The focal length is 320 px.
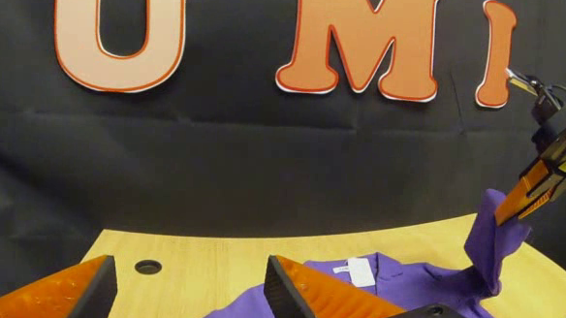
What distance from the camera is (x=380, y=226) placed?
0.853 m

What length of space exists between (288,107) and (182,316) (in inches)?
19.68

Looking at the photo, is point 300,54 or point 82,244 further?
point 82,244

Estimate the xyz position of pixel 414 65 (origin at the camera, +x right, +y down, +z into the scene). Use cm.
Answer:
(30.6, -21.6, 62.0)

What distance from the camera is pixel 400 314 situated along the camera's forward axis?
0.305 feet

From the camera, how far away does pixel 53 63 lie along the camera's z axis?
504mm

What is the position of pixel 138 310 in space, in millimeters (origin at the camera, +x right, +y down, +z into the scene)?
(-232, 322, 455)

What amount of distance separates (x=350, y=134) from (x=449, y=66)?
31.2cm

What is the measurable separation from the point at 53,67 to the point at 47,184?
0.344m

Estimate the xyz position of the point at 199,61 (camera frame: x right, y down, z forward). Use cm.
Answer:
(-15.7, -21.5, 55.8)

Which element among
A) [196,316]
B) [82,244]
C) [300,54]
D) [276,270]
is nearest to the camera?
[276,270]

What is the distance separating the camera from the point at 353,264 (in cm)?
69.6

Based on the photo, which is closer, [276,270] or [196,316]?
[276,270]

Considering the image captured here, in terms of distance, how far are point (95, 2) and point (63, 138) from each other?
36.1cm

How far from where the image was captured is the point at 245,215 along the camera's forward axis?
747 millimetres

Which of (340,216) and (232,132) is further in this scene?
(340,216)

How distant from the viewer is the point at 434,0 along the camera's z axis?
564 mm

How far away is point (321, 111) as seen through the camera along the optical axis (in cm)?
64.6

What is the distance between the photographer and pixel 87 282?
10.6 centimetres

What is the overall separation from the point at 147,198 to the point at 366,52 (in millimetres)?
618

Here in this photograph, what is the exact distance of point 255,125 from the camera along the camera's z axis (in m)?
0.638

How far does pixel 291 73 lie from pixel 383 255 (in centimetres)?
53.2

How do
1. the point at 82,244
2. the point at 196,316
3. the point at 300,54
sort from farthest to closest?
the point at 82,244, the point at 300,54, the point at 196,316
